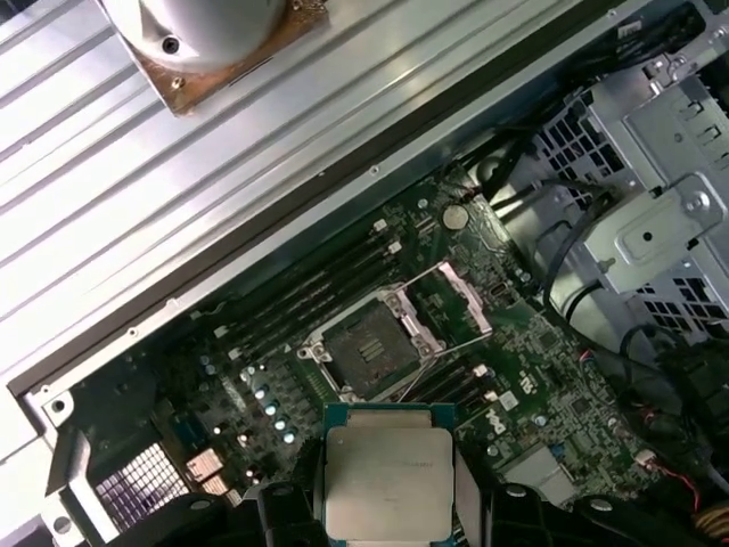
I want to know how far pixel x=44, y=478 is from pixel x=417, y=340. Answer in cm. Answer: 24.7
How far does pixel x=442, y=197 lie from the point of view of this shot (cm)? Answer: 36.4
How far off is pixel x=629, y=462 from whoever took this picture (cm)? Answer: 35.8
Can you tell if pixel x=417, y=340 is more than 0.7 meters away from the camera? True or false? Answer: False.
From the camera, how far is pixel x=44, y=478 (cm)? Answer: 21.4
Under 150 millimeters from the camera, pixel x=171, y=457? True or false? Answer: False.
